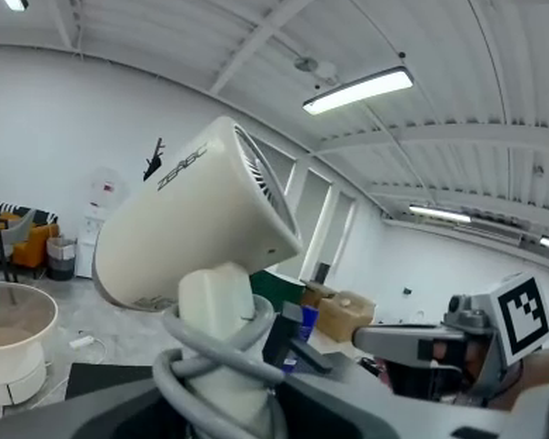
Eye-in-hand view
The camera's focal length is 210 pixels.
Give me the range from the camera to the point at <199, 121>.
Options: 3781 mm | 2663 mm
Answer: 2663 mm
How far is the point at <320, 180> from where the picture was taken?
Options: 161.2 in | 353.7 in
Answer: 161.2 in
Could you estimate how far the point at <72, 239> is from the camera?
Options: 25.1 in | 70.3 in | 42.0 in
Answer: 70.3 in
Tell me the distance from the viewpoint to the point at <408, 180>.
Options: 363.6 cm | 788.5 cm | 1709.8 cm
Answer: 363.6 cm
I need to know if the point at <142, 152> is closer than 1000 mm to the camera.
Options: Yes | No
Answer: No
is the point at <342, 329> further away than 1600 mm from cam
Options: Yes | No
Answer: Yes
